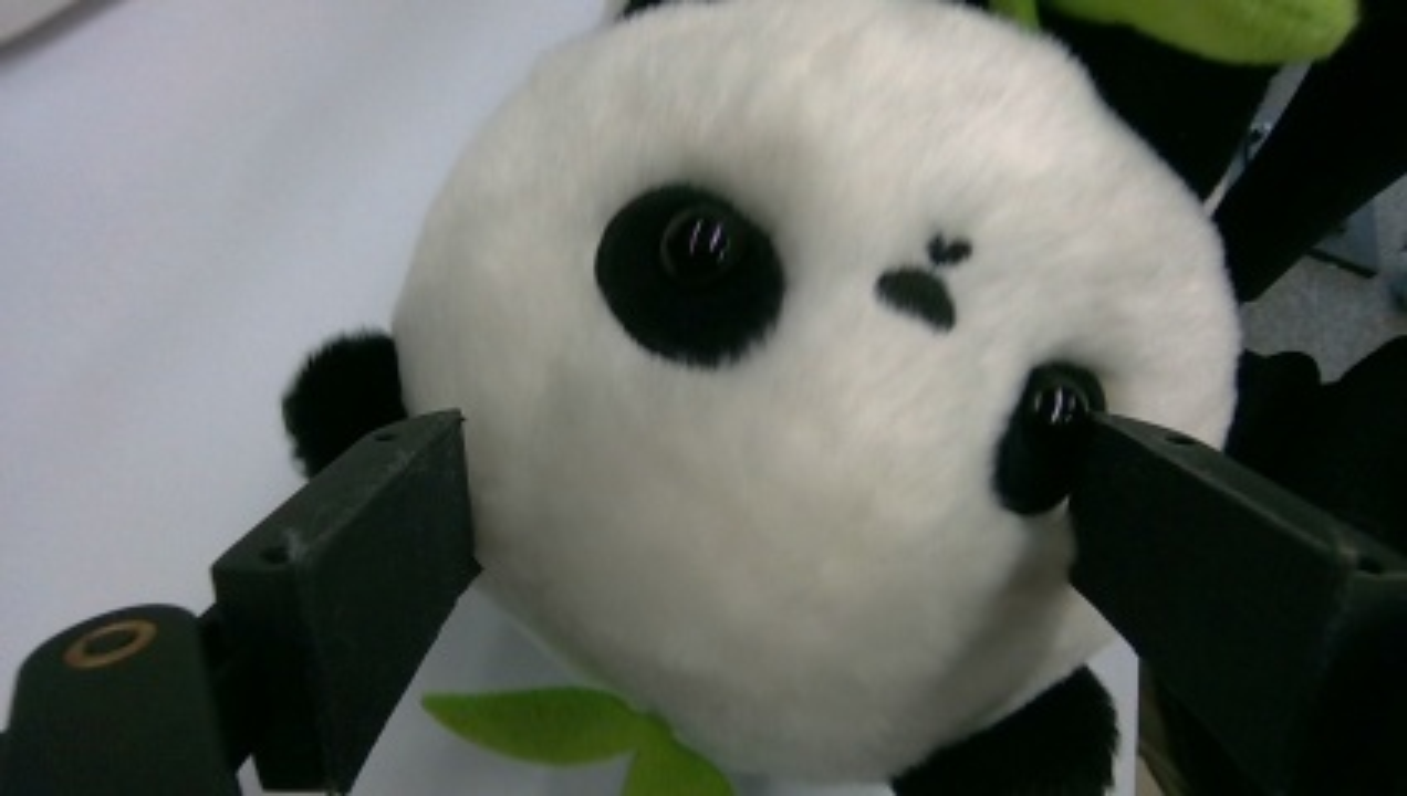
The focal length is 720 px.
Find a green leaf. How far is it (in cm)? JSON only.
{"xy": [555, 724], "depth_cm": 15.6}
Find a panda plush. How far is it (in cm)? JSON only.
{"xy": [808, 220], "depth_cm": 9.3}
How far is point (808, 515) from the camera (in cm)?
9.4
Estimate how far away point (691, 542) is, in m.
0.097
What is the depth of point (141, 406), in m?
0.170
